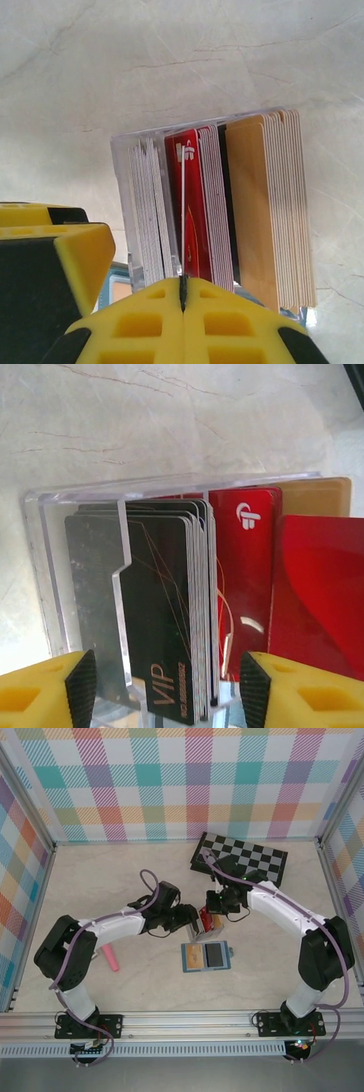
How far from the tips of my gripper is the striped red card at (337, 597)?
The gap is 6.7 cm.

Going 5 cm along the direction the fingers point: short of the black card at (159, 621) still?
No

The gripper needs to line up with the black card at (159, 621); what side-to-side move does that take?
About 0.3 cm to the left, I think.

